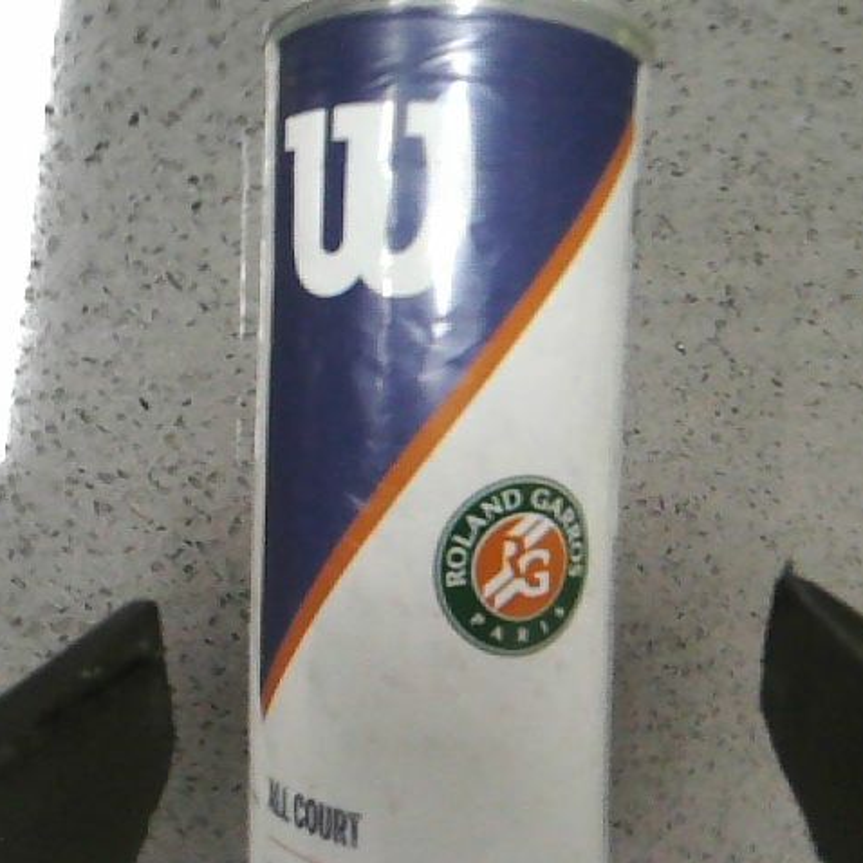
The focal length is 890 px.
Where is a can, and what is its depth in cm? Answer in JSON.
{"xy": [450, 148], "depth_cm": 13.4}
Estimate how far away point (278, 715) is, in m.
0.152
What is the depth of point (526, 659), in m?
0.147
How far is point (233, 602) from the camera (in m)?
0.205
